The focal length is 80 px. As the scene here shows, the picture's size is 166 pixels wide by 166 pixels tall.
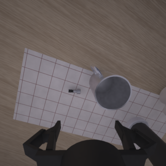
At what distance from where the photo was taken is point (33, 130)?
32.6 centimetres

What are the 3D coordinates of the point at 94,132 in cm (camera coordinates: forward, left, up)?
(33.9, -4.7, -20.8)

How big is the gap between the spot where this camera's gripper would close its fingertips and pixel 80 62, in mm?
190

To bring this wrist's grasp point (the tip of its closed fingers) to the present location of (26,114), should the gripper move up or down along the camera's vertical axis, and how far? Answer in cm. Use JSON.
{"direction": "down", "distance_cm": 5.0}

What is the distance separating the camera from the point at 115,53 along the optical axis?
0.869 ft

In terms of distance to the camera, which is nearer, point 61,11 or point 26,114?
point 61,11

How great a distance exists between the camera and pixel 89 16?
0.773 ft

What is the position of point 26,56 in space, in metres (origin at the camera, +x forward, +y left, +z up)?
(0.254, 0.180, 0.083)

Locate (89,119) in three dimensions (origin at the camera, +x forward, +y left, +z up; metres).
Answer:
(0.322, -0.024, -0.145)

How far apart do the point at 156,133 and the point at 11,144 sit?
62.8cm

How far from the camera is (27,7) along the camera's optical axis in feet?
0.73

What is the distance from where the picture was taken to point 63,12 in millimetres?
230

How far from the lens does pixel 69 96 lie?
294mm

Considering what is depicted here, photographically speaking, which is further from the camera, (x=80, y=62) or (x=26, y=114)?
(x=26, y=114)

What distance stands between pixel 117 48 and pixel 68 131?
0.37m

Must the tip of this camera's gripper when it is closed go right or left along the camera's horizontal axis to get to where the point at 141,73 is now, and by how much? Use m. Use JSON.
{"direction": "right", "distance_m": 0.200}

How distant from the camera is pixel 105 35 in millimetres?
250

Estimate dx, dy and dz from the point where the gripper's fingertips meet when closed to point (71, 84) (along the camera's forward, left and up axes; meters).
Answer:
(0.144, 0.050, 0.067)

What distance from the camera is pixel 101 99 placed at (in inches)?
9.52

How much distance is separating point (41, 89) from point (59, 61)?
0.12 m

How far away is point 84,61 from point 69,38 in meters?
0.08

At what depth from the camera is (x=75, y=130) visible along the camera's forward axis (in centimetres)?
33.2

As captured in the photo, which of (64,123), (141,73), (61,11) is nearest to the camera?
(61,11)

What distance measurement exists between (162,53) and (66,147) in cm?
52.3

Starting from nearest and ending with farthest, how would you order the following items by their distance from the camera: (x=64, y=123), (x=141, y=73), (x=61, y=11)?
(x=61, y=11), (x=141, y=73), (x=64, y=123)

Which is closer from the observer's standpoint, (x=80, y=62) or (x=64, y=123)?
(x=80, y=62)

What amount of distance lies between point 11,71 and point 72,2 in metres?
0.28
